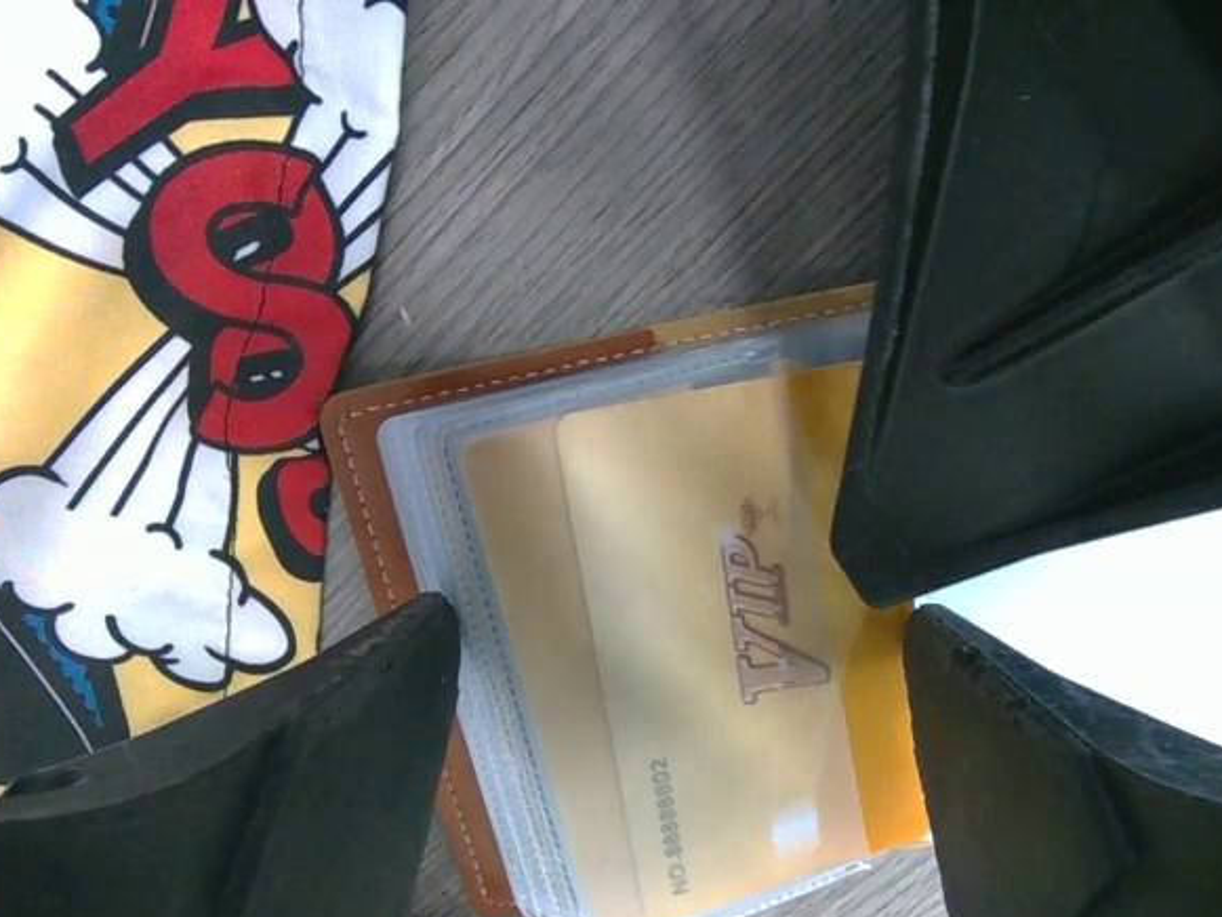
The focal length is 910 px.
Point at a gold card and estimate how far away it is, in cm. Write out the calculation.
Pixel: (722, 650)
Opposite edges: (599, 672), (847, 626)
Size in the image = √((847 − 599)² + (672 − 626)²) = 252 px
True size ≈ 4.0 cm
Distance from the camera = focal length × true size / size in the image = 910 × 4.0 / 252 = 14.4 cm
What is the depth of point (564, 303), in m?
0.151
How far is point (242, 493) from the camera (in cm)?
15.7
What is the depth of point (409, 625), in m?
0.128
